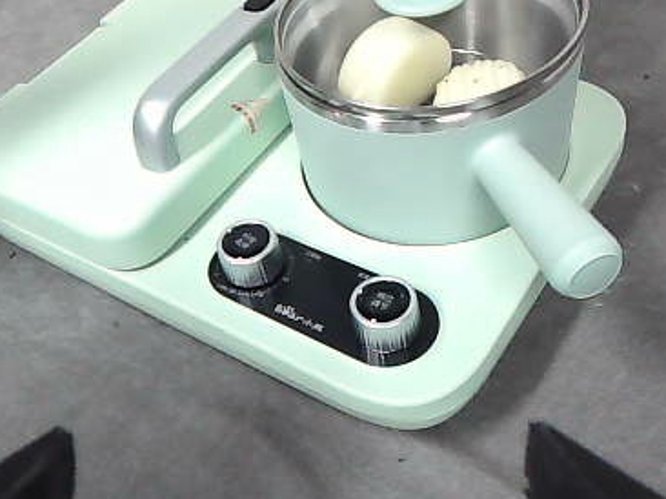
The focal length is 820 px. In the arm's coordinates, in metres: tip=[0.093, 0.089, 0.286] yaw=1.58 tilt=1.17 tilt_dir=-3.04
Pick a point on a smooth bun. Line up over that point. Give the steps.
Smooth bun: pixel (395, 59)
Going straight down, the gripper lands: below the image
Gap right in the image ≈ 0.024 m
Gap up in the image ≈ 0.318 m
Image right, in the arm's axes = (cos(yaw), sin(yaw)) = (cos(1.58), sin(1.58)) = (-0.009, 1.000)
Image up, in the arm's axes = (-sin(yaw), cos(yaw)) = (-1.000, -0.009)
Move = gap right · image right + gap up · image up = 0.024 · (-0.009, 1.000) + 0.318 · (-1.000, -0.009) = (-0.318, 0.021) m
Goal = tip + move = (0.093, 0.089) + (-0.318, 0.021) = (-0.225, 0.110) m
Length of the move = √((-0.318)² + 0.021²) = 0.319 m
Lined up already (within 0.02 m)? 0.319 ≥ 0.02, so no
